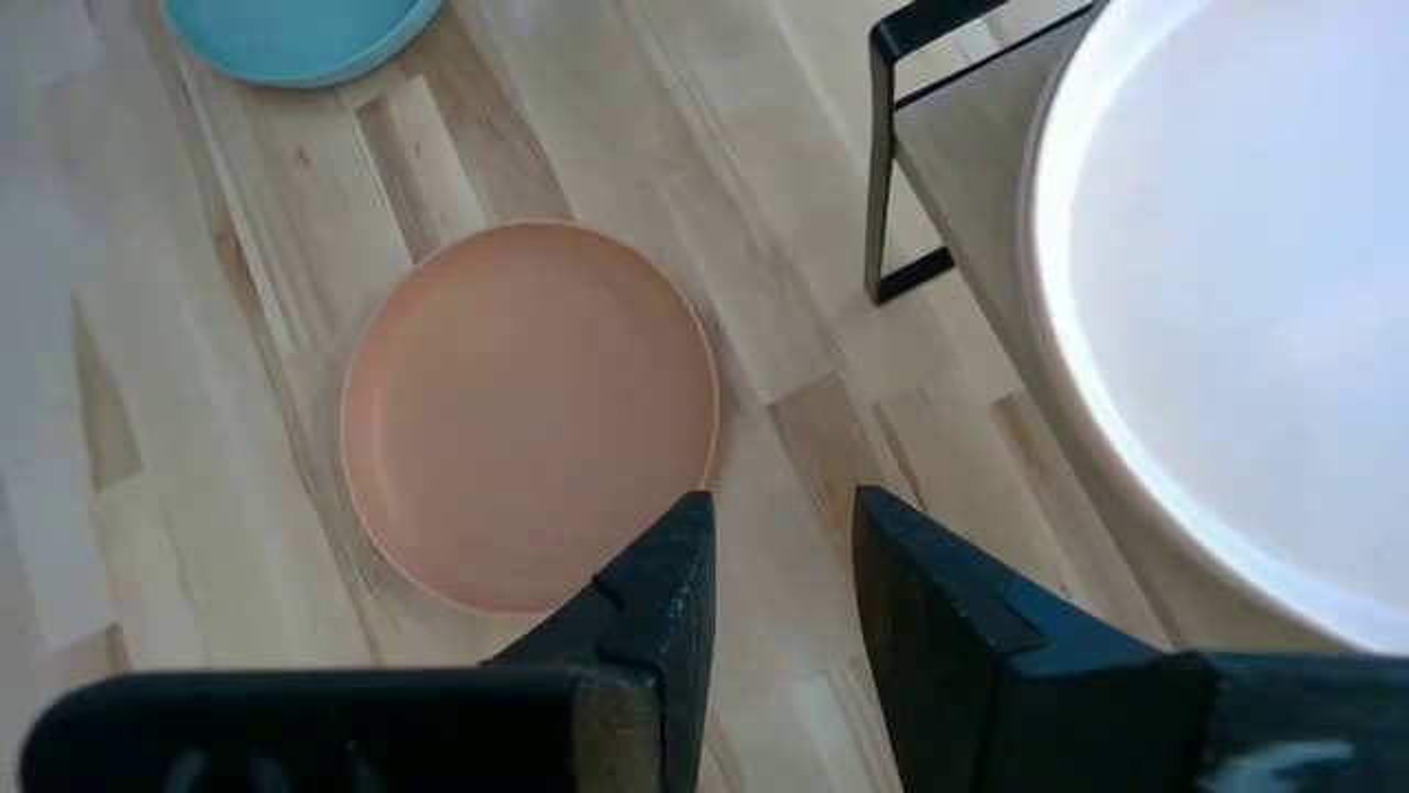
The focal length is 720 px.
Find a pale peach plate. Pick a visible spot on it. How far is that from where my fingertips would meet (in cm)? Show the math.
Where the fingertips would meet: at (786, 520), depth ≈ 10.9 cm
Pale peach plate: at (531, 393), depth ≈ 35.6 cm
Ahead = object depth − fingertip depth = 35.6 − 10.9 = 24.7 cm
Right of the fingertips ≈ -10.3 cm
Down from the fingertips ≈ -2.1 cm
Distance = √(ahead² + right² + down²) = √(24.7² + (-10.3)² + (-2.1)²) = 26.8 cm
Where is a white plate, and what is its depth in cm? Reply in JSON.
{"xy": [1220, 186], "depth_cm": 17.9}
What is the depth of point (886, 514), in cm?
9.5
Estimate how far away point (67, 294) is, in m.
0.405
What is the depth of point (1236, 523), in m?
0.168
